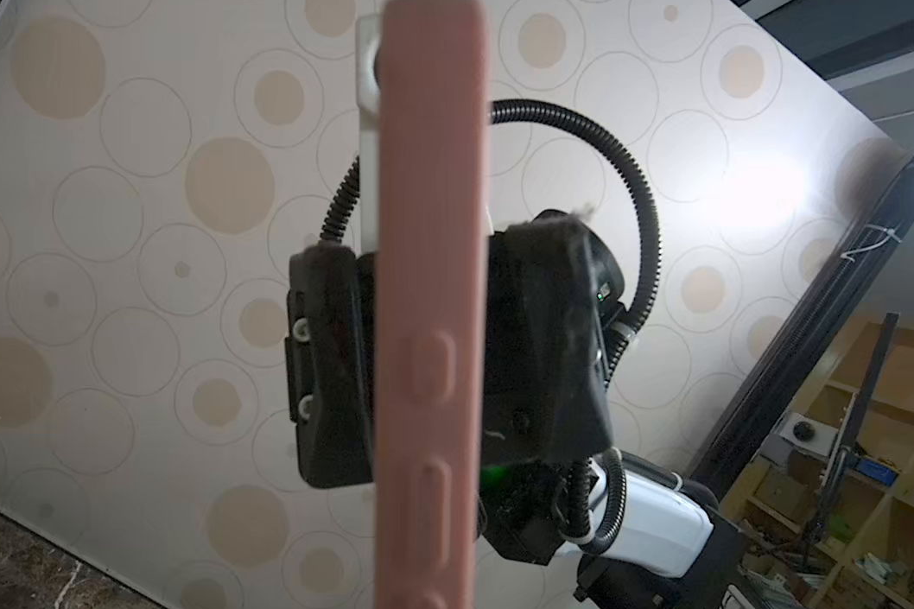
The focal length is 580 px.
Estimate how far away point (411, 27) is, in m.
0.056
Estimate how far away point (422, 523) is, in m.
0.060
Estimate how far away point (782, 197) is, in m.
0.734
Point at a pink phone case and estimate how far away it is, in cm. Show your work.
Pixel: (430, 61)
Edges: (375, 419), (479, 420)
Apparent span = sqrt((479 - 375)**2 + (420 - 419)**2) = 104 px
Real span ~ 1.1 cm
Depth = focal length * real span / apparent span = 580 * 1.1 / 104 = 6.1 cm
